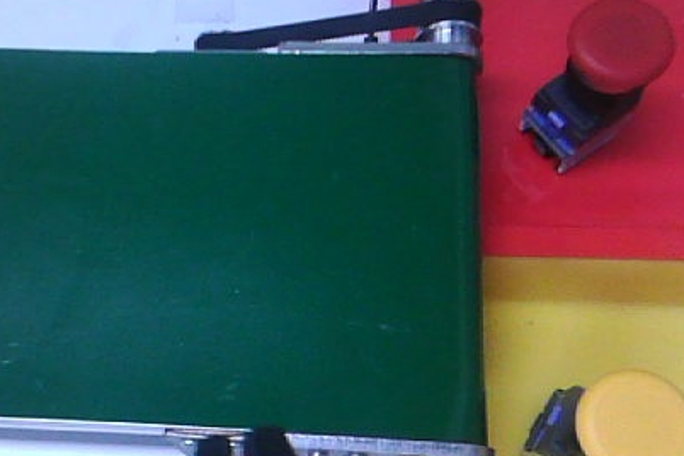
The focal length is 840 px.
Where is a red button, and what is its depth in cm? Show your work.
Position in the image: (620, 36)
Edges: (574, 66), (666, 20)
Size in the image = √((666 - 574)² + (66 - 20)²) = 103 px
True size ≈ 3.7 cm
Distance = focal length × true size / size in the image = 840 × 3.7 / 103 = 30.2 cm
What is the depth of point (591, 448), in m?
0.273
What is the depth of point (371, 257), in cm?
30.5
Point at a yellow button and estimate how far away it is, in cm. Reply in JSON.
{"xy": [635, 419], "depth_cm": 27.3}
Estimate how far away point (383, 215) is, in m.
0.309
